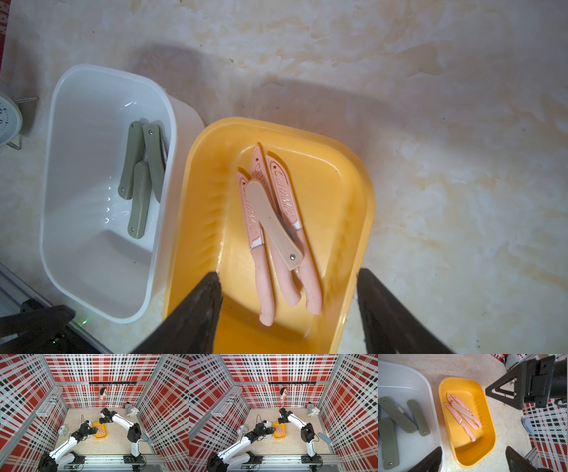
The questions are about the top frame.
Judging by the wrist camera, the tool tip reaches alignment with the white storage box at pixel x=91, y=122 by moving up.
For the fingers to line up with the white storage box at pixel x=91, y=122, the hand should shift 0.247 m left.
Aligning the TCP with the yellow storage box at pixel x=335, y=196 requires a shift to the right.
To reach the pale beige folding knife at pixel x=273, y=223, the hand has to go left.
The along-axis distance from the fingertips to the white storage box at pixel x=91, y=122 works out to 0.189 m.
The yellow storage box at pixel x=335, y=196 lies at roughly 0.217 m from the camera.
